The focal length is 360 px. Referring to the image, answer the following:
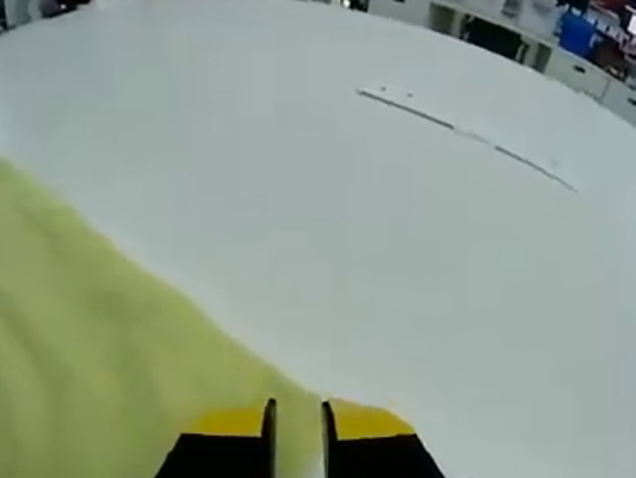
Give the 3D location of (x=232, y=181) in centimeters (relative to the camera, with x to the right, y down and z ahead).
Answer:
(-6.4, -4.3, 26.2)

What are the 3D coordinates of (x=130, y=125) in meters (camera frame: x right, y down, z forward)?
(-0.188, -0.116, 0.315)

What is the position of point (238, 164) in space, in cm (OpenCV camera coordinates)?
(-6.3, -6.0, 27.8)

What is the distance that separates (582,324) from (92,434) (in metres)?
0.30

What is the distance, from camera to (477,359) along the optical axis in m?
0.18

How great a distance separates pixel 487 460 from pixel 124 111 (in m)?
0.43

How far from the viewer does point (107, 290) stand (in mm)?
171

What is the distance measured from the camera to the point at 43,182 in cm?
24.2

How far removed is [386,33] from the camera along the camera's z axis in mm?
694

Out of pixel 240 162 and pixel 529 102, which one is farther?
pixel 529 102

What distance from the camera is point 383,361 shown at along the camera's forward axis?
173mm

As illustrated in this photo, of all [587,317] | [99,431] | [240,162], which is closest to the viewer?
[99,431]

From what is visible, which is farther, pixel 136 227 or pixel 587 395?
pixel 136 227

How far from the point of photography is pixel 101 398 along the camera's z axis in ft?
0.43

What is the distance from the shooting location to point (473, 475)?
0.13 m

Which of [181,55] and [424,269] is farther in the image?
[181,55]

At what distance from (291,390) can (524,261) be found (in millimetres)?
191

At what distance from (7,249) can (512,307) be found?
0.33m

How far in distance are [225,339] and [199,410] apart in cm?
4.1

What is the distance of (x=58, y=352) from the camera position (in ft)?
0.46

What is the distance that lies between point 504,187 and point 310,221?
0.629ft

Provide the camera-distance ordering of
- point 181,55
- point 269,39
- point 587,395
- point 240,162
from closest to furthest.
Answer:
point 587,395, point 240,162, point 181,55, point 269,39

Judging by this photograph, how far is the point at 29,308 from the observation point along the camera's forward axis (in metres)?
0.15
